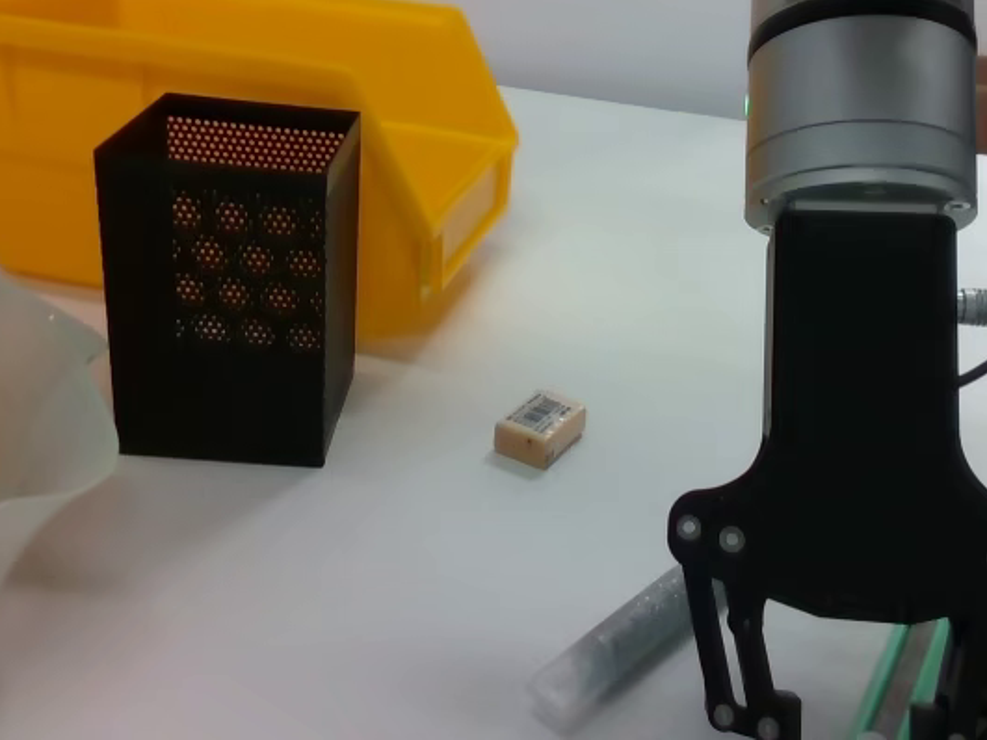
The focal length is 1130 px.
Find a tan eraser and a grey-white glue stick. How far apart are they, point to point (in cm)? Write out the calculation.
Tan eraser: at (536, 428), depth ~ 41.0 cm
Grey-white glue stick: at (608, 647), depth ~ 31.1 cm
Gap in the image plane ~ 5.3 cm
Depth gap = 41.0 - 31.1 = 9.9 cm
Total distance = sqrt(gap in the image plane**2 + depth gap**2) = sqrt(5.3**2 + 9.9**2) = 11.2 cm
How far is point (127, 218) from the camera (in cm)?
35.7
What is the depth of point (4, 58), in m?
0.46
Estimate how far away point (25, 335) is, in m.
0.37
